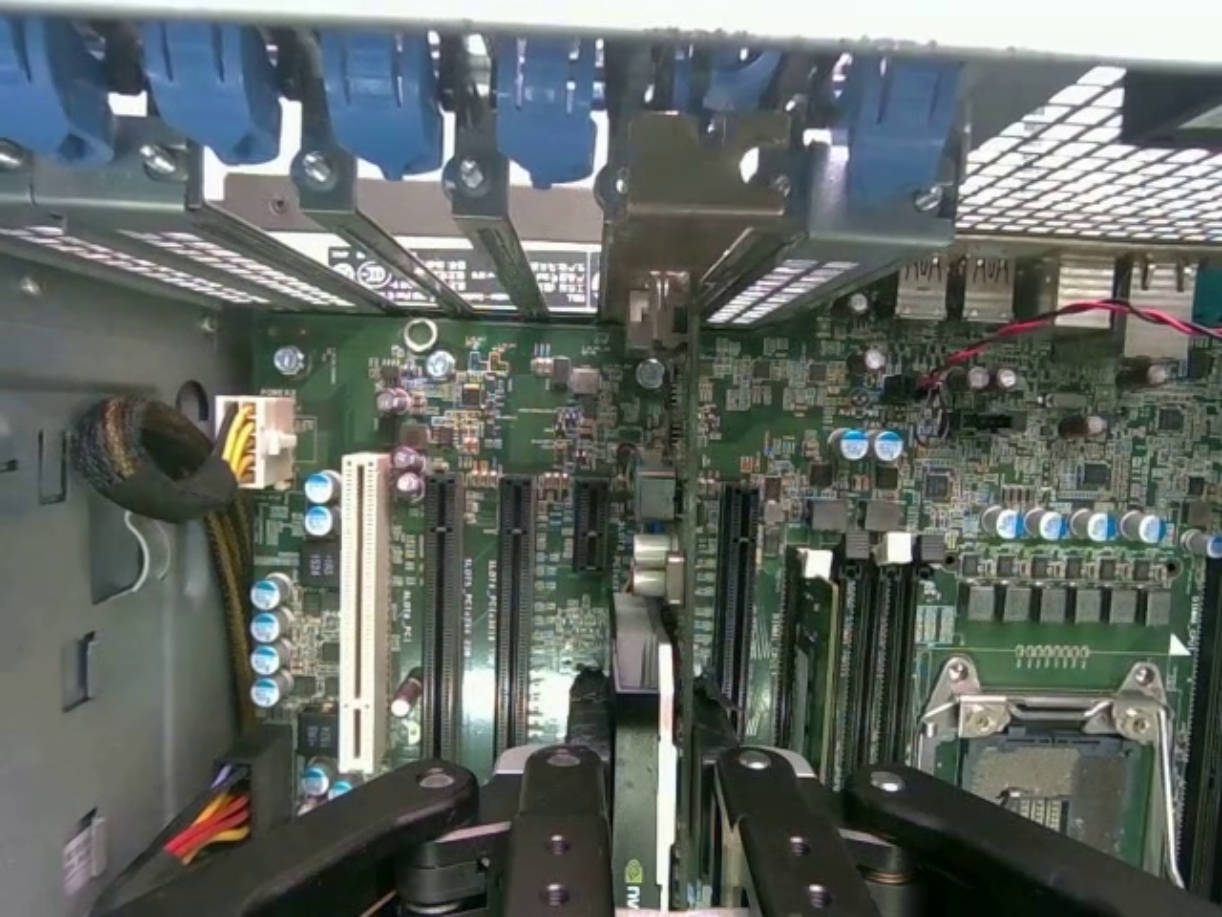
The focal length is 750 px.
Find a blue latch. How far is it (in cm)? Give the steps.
Pixel: (380, 86)
Edges: (328, 110), (434, 93)
Apparent span = √((434 - 328)² + (110 - 93)²) = 107 px
Real span ≈ 1.2 cm
Distance = focal length × real span / apparent span = 750 × 1.2 / 107 = 8.4 cm
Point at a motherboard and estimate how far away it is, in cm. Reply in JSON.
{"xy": [1070, 556], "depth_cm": 21.6}
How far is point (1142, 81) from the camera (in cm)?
8.0
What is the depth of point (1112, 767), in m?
0.219
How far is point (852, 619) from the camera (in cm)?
21.5
